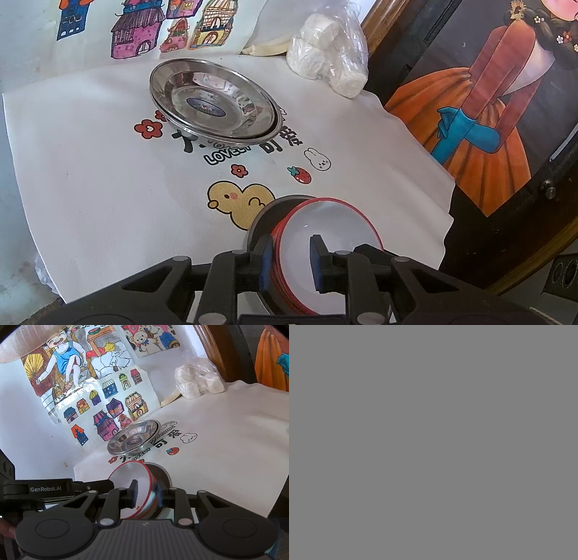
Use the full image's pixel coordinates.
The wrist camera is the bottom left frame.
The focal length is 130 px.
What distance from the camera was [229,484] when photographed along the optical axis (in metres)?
0.17

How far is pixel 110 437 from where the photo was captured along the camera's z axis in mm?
503

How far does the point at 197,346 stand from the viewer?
49.8 centimetres

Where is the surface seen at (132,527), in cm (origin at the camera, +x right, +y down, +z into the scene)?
(-0.6, 3.4, 5.2)

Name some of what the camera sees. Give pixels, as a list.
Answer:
- dark round dish (165, 471)

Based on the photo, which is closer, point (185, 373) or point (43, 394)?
point (43, 394)

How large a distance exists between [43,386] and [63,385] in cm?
7.8

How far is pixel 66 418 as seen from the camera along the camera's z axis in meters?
0.41

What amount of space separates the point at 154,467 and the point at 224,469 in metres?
0.12

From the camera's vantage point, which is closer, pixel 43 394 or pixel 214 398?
pixel 43 394

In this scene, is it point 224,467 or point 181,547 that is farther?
point 224,467

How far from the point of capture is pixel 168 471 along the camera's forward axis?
254 mm

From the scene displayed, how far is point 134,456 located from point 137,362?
1.239ft

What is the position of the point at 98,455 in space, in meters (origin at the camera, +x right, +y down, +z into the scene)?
(-0.166, 0.017, 0.450)

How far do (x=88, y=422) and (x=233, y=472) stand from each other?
46.1cm

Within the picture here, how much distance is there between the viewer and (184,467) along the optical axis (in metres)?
0.24

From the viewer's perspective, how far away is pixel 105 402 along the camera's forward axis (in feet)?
1.47

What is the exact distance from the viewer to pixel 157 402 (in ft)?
1.76
